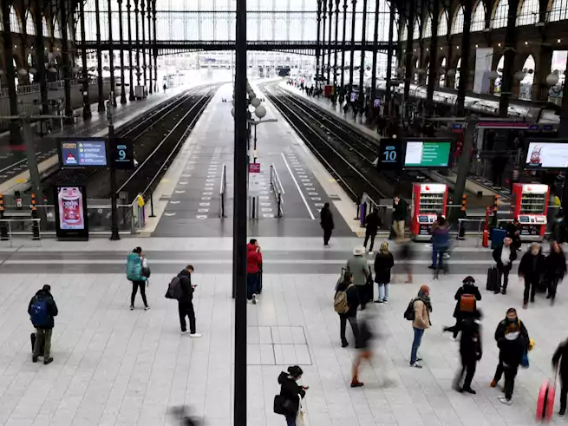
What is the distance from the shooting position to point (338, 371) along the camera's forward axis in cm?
1118

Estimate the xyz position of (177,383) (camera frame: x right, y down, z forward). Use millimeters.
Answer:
(-1655, 2634, 10543)

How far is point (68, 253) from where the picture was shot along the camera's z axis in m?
18.3

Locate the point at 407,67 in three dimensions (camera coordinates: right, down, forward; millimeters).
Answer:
(9536, -11336, 55476)

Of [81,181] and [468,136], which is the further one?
[81,181]

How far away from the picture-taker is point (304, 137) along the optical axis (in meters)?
48.3

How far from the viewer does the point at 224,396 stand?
10.1 metres

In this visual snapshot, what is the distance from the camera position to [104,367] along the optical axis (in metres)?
11.1

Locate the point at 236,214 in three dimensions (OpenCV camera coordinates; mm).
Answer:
(-489, 19, 7029)

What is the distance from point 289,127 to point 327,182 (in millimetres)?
27113

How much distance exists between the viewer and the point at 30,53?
65702 millimetres

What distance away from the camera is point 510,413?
9955mm

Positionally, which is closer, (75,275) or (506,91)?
(75,275)

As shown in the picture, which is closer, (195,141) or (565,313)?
(565,313)

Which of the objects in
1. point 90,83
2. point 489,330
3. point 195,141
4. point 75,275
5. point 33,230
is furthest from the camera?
point 90,83

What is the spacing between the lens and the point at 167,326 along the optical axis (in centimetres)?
1303

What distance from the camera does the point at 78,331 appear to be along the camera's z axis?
12.6m

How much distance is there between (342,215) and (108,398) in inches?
585

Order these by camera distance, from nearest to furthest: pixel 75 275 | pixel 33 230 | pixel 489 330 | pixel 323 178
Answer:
pixel 489 330 → pixel 75 275 → pixel 33 230 → pixel 323 178

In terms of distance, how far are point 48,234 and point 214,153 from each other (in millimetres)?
20600

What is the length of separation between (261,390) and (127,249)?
9.33m

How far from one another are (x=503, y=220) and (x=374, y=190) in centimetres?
953

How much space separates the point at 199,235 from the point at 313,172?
45.6ft
